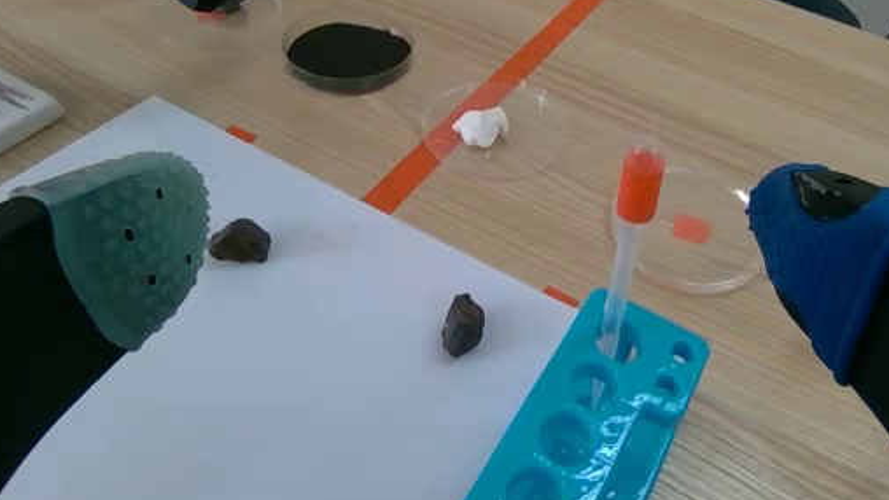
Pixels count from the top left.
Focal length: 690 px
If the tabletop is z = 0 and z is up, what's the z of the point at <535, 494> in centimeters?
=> approximately 7.0 cm
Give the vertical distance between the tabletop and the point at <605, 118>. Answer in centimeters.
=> approximately 0.0 cm
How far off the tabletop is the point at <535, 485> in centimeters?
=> approximately 7.1 cm
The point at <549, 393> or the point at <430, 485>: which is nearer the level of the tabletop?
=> the point at <430, 485>
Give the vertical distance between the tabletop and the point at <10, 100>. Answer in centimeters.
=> approximately 1.5 cm
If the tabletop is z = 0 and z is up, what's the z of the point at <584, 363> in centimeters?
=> approximately 7.2 cm
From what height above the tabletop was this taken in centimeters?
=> approximately 29.6 cm
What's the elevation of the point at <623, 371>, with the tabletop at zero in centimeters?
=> approximately 7.3 cm
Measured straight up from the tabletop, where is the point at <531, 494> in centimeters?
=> approximately 7.0 cm
